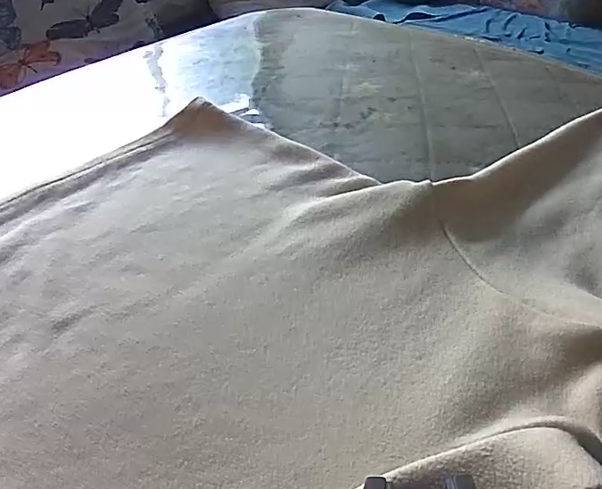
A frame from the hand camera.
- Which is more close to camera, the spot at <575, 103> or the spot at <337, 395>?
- the spot at <337, 395>
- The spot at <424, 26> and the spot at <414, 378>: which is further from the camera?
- the spot at <424, 26>
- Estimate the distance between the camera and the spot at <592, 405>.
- 176 mm
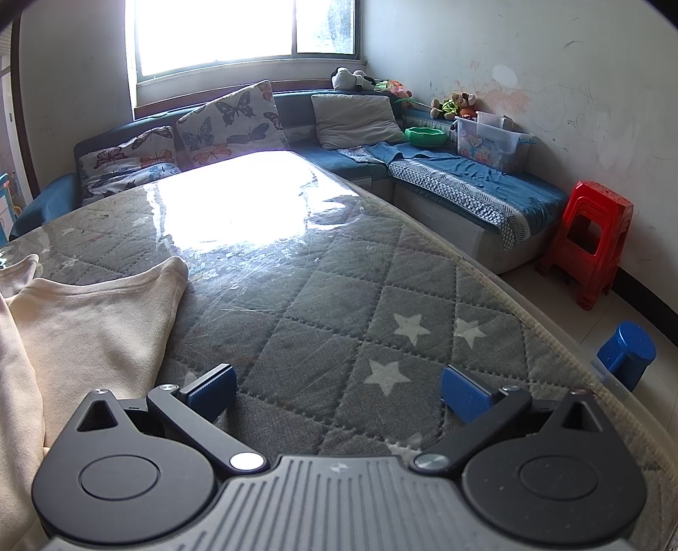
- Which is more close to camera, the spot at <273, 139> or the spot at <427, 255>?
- the spot at <427, 255>
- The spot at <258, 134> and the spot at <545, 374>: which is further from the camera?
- the spot at <258, 134>
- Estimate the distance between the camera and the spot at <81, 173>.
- 1207 mm
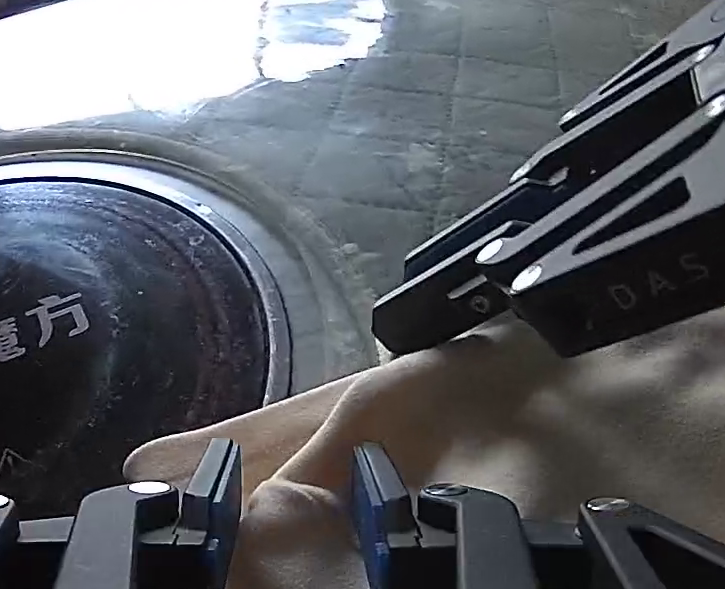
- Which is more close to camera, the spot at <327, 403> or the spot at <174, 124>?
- the spot at <327, 403>
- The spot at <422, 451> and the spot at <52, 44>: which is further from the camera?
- the spot at <52, 44>
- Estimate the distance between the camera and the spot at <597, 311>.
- 134 mm
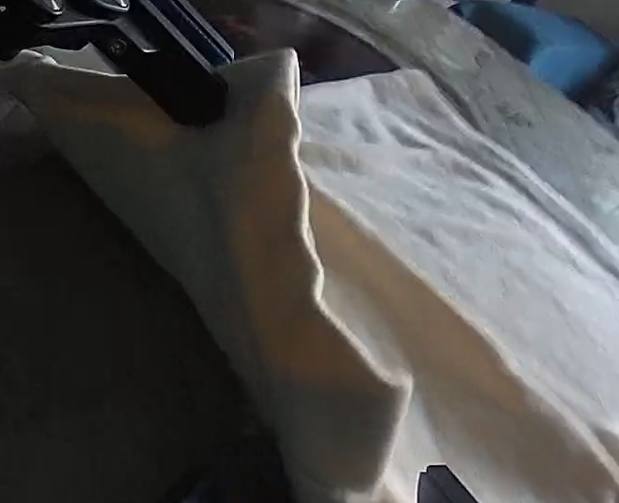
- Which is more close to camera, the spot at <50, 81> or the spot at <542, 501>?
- the spot at <542, 501>
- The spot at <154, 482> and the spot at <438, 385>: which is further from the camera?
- the spot at <438, 385>
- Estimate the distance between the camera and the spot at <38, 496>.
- 154 mm
